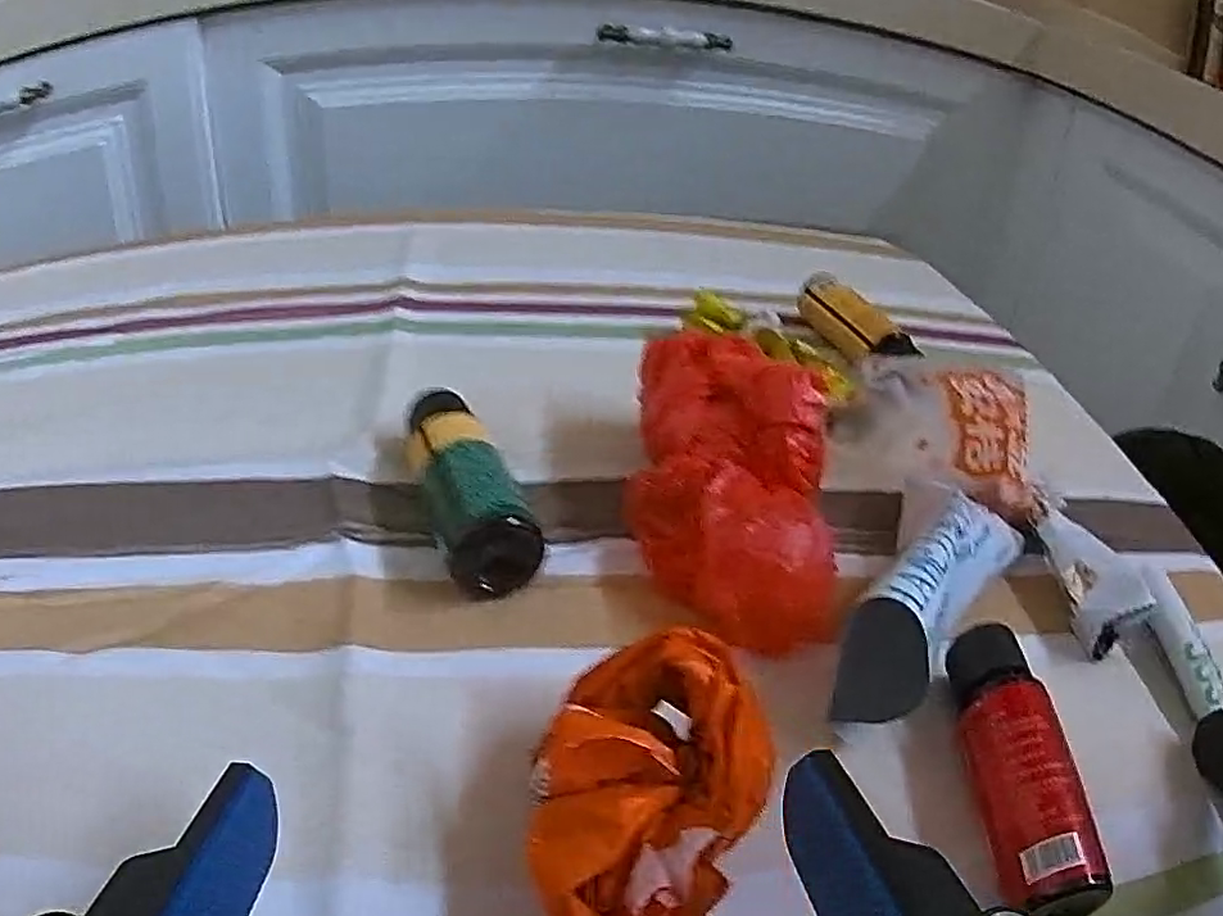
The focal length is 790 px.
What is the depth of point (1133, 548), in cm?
21.1
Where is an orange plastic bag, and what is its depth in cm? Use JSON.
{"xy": [634, 816], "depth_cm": 11.8}
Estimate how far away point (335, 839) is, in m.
0.141
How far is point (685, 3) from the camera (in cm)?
53.3
